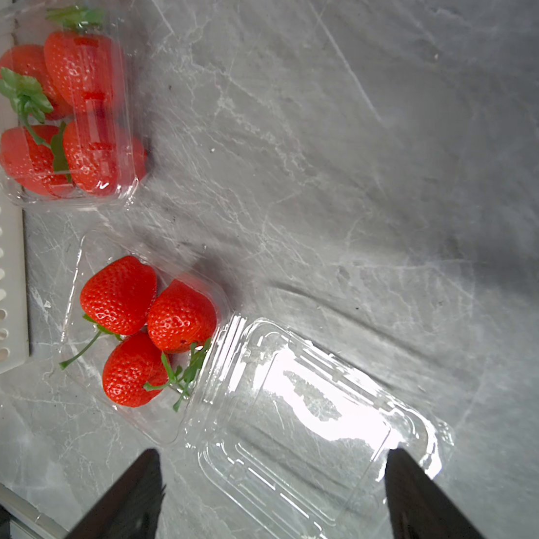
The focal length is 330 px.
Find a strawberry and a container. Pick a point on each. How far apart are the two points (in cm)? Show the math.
Strawberry: at (181, 318), depth ≈ 17.3 cm
Container: at (53, 48), depth ≈ 16.4 cm
Offset across the image ≈ 14.1 cm
Depth offset = 17.3 - 16.4 = 0.9 cm
Total distance = √(offset across the image² + depth offset²) = √(14.1² + 0.9²) = 14.1 cm
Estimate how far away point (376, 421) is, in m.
0.17
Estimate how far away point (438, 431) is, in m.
0.16
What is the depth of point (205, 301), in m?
0.18
